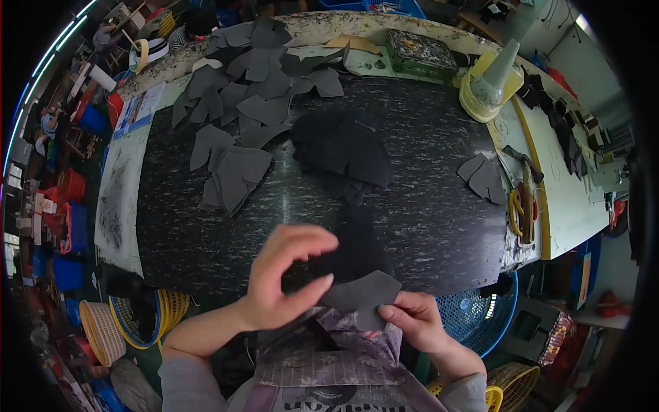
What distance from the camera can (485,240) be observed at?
29.0cm

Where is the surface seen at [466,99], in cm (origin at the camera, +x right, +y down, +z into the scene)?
(27.6, -21.8, 29.7)

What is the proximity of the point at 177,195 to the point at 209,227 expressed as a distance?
0.334 ft

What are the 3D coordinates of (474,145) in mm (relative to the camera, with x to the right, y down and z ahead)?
(284, -124, 310)

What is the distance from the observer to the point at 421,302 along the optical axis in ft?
0.678

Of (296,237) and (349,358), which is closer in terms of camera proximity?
(296,237)

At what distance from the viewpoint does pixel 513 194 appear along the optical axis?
30.4cm

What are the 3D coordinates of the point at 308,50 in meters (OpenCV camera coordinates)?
(-0.035, -0.362, 0.373)

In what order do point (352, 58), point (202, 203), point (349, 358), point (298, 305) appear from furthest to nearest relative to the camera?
point (352, 58) → point (202, 203) → point (349, 358) → point (298, 305)

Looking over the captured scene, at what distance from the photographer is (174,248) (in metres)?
0.311

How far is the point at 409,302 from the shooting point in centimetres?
21.0

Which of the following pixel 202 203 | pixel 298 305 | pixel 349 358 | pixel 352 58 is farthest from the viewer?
pixel 352 58

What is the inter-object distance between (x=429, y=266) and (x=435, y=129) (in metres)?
0.233

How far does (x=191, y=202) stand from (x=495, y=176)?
0.562 metres

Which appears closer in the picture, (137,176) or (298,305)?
(298,305)

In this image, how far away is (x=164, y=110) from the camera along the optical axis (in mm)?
352

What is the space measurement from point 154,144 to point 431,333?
0.599 metres

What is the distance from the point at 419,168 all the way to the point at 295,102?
23.6cm

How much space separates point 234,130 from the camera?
328 mm

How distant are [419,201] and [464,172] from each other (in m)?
0.110

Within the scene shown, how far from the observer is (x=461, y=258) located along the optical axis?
288mm

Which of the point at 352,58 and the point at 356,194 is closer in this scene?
the point at 356,194

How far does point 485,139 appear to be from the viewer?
31.2 cm
